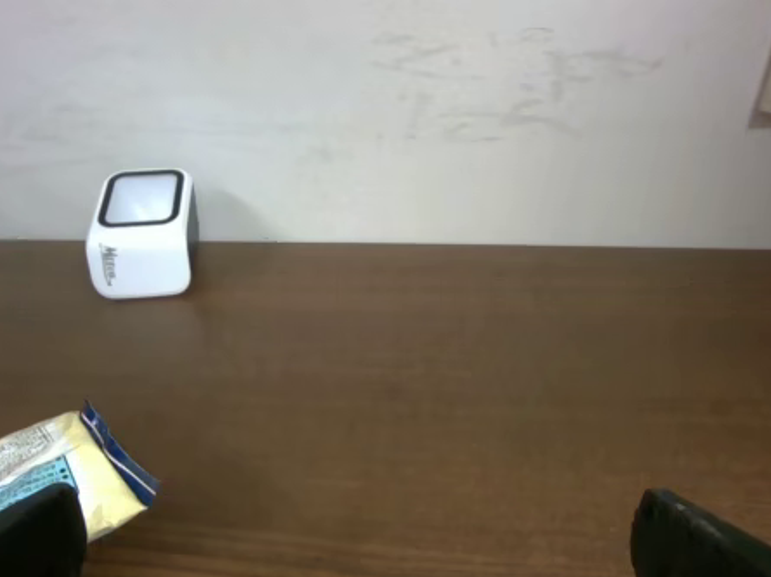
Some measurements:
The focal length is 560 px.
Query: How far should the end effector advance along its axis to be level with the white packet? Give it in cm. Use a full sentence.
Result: Depth-wise, along the approach, the white packet lies in front of the fingers by 15.4 centimetres.
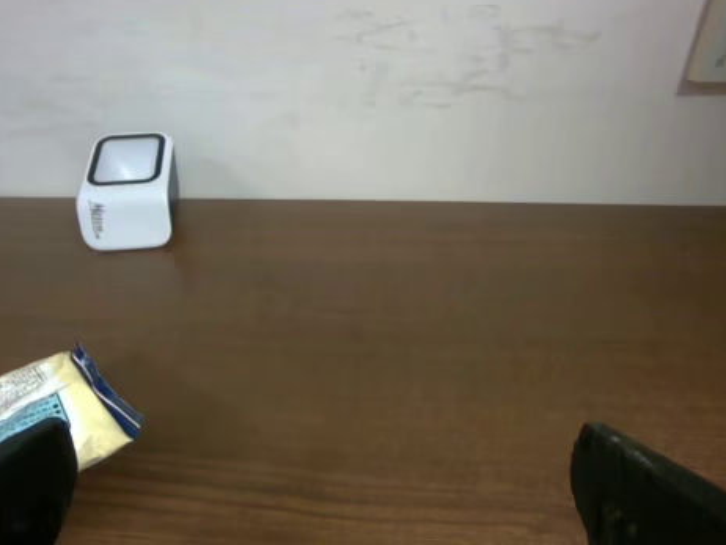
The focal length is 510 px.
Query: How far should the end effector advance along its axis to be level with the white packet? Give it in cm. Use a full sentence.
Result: Depth-wise, along the approach, the white packet lies in front of the fingers by 15.4 centimetres.
